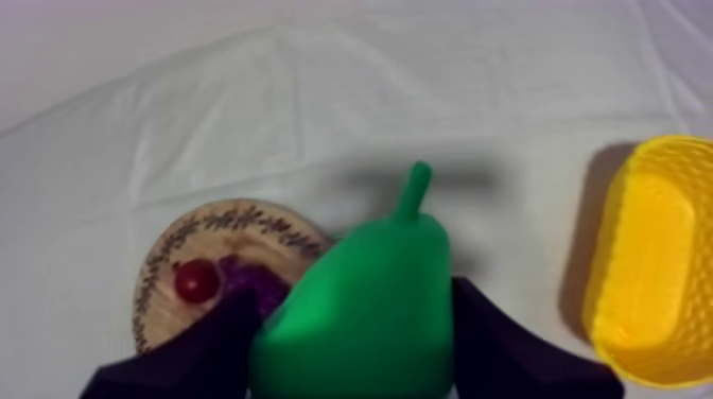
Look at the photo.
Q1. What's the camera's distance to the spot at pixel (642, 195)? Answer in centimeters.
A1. 37 centimetres

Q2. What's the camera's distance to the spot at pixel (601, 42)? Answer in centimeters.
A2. 40 centimetres

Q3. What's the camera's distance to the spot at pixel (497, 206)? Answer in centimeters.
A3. 40 centimetres

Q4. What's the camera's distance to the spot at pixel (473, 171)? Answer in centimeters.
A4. 41 centimetres

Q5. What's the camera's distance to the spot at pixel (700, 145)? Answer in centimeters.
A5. 28 centimetres

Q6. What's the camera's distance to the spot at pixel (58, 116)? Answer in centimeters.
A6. 52 centimetres

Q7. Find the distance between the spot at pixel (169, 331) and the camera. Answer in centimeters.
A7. 44 centimetres

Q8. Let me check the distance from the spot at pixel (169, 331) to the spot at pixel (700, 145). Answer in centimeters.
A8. 60 centimetres

